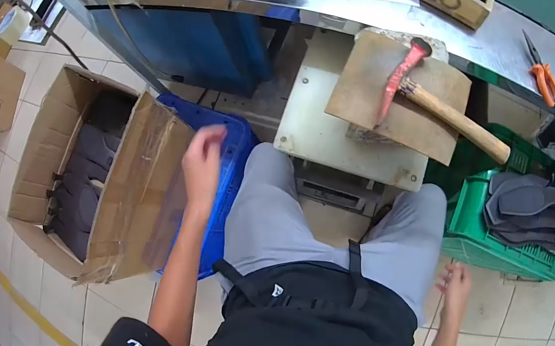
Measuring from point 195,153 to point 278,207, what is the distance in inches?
7.68

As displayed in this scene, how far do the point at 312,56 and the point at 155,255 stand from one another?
0.68 metres

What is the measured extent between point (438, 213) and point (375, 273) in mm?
250

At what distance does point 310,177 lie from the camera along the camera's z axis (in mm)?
1076

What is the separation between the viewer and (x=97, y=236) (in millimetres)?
518

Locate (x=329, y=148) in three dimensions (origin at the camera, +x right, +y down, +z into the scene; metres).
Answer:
(0.093, -0.043, 0.536)

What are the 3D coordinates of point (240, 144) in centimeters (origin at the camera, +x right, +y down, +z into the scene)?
(-11.9, -9.0, 96.7)

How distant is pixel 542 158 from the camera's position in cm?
56.8

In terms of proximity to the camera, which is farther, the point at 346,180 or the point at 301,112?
the point at 346,180

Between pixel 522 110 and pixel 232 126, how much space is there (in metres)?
1.45

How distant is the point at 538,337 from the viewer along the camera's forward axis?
924 millimetres

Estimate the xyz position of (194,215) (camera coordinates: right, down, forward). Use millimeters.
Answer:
(-128, 64, 450)

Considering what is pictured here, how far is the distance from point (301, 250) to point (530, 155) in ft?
2.08

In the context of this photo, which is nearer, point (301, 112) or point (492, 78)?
point (301, 112)

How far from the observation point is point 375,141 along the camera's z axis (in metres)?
0.51

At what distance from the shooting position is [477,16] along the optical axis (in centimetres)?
38.7

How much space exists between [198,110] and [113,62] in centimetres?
88.0

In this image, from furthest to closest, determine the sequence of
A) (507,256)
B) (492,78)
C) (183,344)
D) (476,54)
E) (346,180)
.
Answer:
(346,180), (492,78), (507,256), (476,54), (183,344)

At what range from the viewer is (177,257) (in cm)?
42.0

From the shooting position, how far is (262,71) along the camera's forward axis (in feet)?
3.49

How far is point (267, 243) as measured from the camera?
52.9 cm

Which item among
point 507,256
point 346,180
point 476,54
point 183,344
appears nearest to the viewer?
point 183,344

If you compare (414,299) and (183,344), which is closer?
(183,344)
